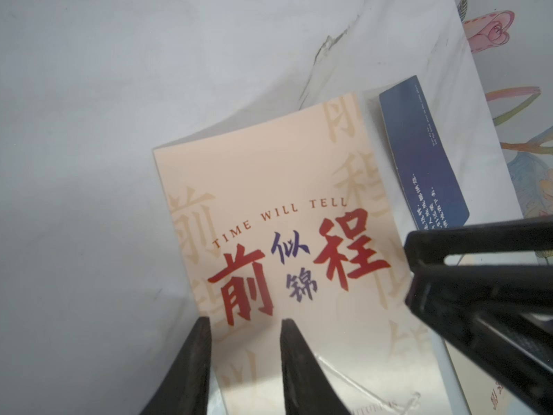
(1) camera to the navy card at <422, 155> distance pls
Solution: 22.4 cm
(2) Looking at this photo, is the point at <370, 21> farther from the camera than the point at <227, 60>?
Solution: yep
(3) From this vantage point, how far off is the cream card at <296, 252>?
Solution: 10.6 cm
